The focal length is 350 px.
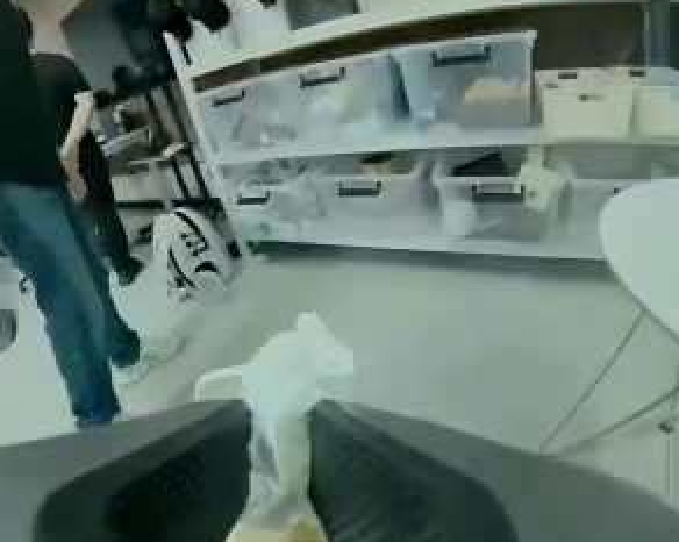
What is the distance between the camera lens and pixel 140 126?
7.594 ft

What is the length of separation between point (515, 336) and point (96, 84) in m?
2.731

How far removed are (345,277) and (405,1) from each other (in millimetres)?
1127

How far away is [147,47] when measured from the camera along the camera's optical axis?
1.480m

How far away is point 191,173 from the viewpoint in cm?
234.0

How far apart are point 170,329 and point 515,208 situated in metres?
1.497

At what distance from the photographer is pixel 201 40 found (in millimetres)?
1192

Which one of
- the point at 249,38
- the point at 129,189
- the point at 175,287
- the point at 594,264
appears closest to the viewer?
the point at 249,38

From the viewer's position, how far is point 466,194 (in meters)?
1.137

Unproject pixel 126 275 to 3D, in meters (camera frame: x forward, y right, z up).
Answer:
(1.893, -1.284, -0.051)

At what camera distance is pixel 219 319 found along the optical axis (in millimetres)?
1500

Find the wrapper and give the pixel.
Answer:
[287, 378]

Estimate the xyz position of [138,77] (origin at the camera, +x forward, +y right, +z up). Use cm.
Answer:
(164.3, -115.6, 112.3)

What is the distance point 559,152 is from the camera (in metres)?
1.102

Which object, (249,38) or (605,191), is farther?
(249,38)

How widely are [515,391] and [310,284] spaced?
3.056 ft

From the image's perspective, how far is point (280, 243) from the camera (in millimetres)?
1935

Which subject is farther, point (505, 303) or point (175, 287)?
point (175, 287)
